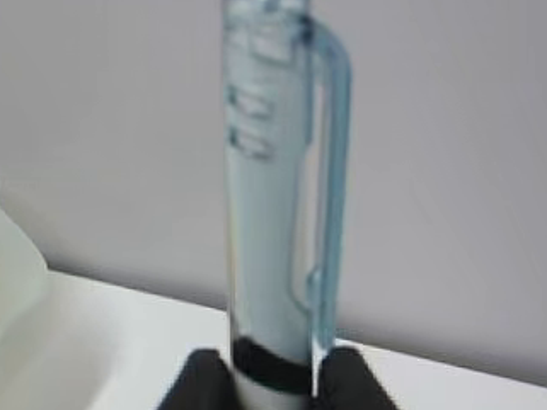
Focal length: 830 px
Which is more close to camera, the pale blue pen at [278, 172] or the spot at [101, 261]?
Should be the pale blue pen at [278, 172].

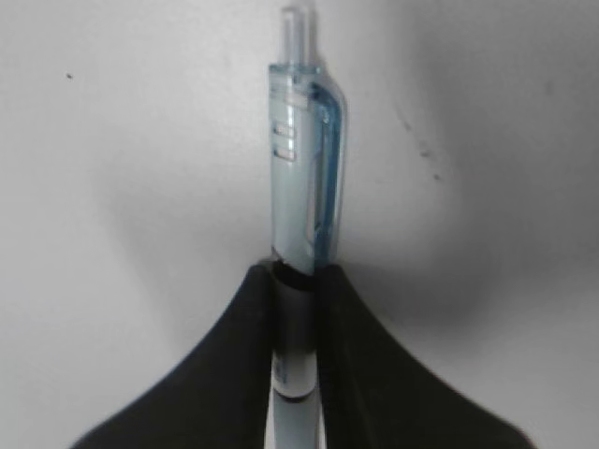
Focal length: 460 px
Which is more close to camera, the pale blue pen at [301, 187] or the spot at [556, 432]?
Should be the pale blue pen at [301, 187].

